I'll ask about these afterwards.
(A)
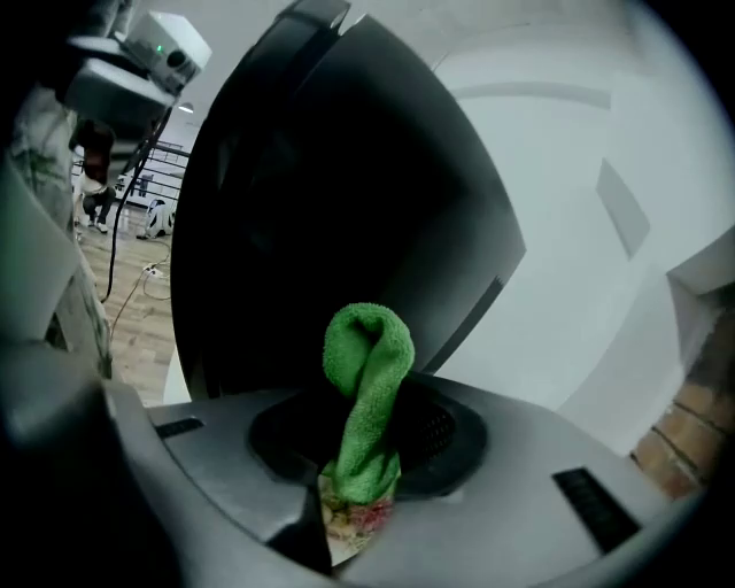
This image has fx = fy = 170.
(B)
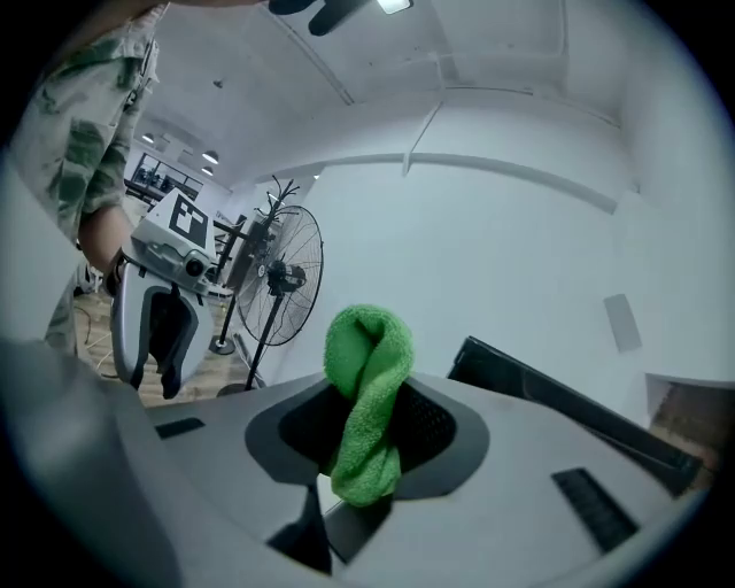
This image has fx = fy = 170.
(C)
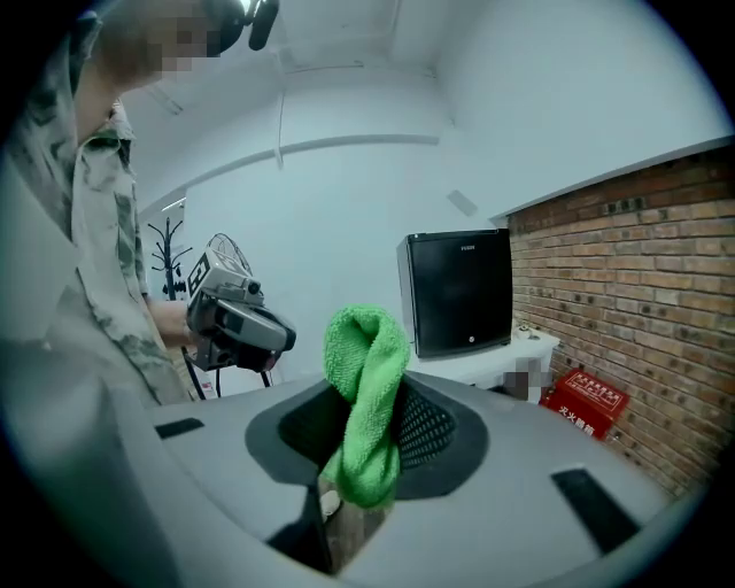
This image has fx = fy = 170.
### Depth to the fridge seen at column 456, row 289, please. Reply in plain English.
Looks like 59.0 centimetres.

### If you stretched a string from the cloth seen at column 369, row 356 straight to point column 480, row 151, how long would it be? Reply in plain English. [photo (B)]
Around 127.2 centimetres, point to point.

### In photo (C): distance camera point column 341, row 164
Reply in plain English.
Depth: 113.1 centimetres.

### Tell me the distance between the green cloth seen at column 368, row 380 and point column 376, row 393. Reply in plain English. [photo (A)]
They're about 0.8 centimetres apart.

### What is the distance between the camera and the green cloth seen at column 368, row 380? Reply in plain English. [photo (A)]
The camera is 7.6 centimetres from the green cloth seen at column 368, row 380.

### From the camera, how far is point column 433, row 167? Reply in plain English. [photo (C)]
I'd say 116.2 centimetres.

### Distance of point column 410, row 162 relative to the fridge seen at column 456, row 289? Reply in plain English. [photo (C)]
They're about 113.6 centimetres apart.

